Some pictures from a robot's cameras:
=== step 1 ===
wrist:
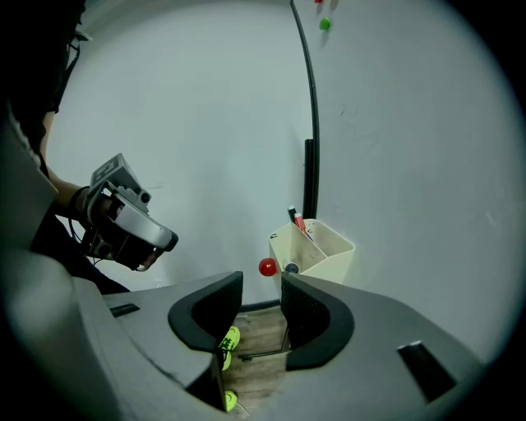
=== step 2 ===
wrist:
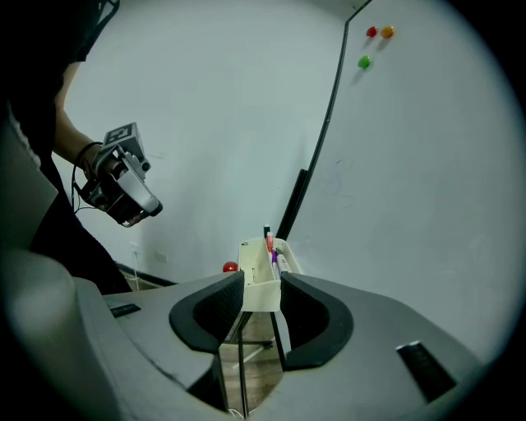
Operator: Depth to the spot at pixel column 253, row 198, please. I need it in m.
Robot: 0.685 m
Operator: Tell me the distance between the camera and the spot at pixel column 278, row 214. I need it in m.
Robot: 0.740 m
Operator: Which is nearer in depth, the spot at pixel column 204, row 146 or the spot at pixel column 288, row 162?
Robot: the spot at pixel column 204, row 146
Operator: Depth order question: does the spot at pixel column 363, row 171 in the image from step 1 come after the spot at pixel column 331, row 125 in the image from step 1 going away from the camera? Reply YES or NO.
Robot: NO
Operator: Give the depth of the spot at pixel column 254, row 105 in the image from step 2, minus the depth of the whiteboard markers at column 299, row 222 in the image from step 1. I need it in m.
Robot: 0.311 m
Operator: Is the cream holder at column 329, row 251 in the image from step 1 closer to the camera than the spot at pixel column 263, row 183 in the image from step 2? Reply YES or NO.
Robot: YES
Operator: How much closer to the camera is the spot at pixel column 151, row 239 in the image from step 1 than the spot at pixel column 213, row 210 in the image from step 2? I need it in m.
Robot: 0.566 m
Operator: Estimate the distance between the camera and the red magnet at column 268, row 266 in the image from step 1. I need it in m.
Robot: 0.181 m
